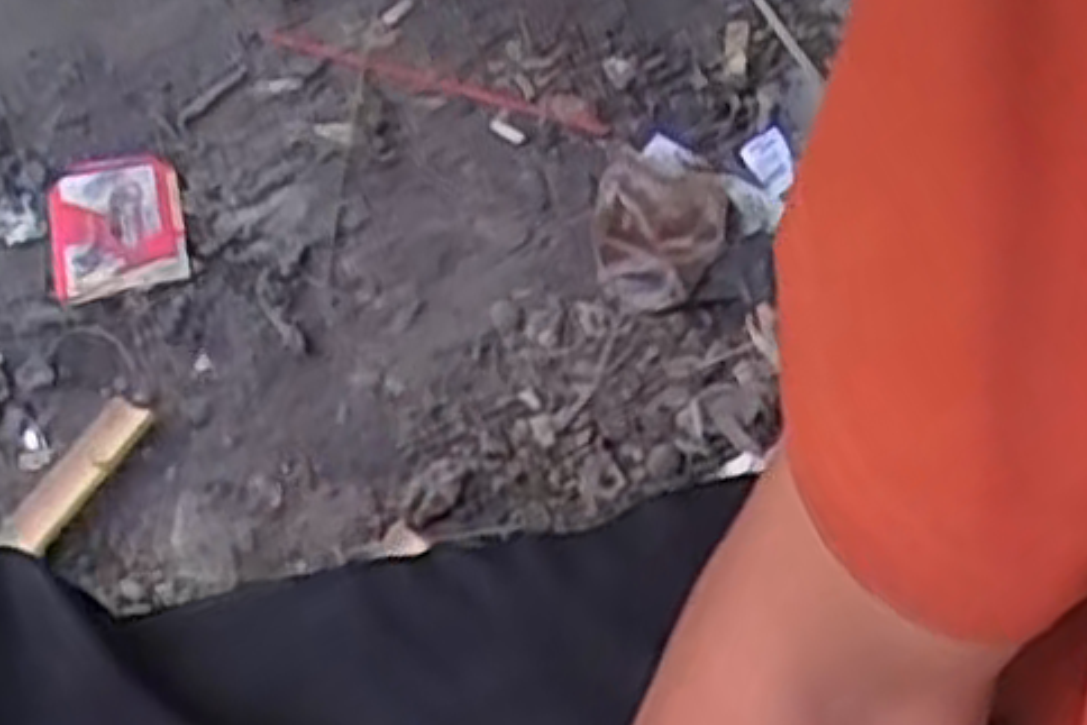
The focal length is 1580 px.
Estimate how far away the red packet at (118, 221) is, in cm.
93.6
